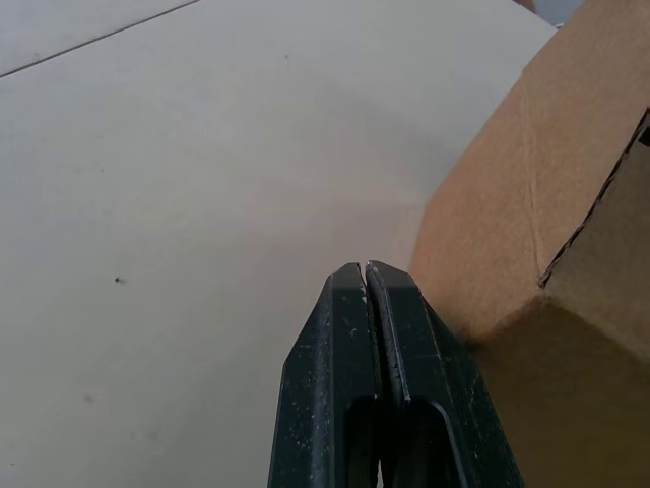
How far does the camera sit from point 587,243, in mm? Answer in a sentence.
Relative to the camera, point 587,243 sits at a depth of 62 mm.
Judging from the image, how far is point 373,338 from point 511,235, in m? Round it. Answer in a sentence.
From point 373,338 to point 511,235 it is 0.03 m.
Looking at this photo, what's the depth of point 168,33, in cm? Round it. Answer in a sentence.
From where the picture was taken, point 168,33 is about 19 cm away.
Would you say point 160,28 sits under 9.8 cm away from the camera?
nope
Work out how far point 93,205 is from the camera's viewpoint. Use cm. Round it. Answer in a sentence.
Seen from the camera, point 93,205 lies at a depth of 12 cm.
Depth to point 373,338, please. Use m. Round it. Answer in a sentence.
From the viewpoint of this photo, point 373,338 is 0.07 m away.
